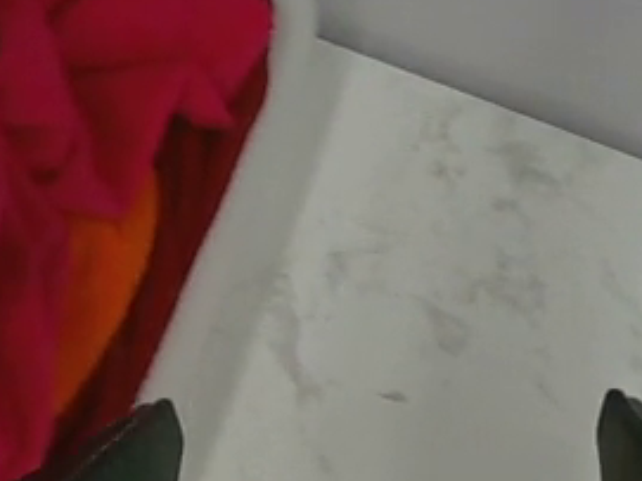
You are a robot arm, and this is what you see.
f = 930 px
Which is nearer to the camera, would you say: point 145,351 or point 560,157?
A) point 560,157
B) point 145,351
B)
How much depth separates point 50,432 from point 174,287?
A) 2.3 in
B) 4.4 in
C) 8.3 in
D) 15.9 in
A)
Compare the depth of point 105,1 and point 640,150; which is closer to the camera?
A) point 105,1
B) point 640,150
A)
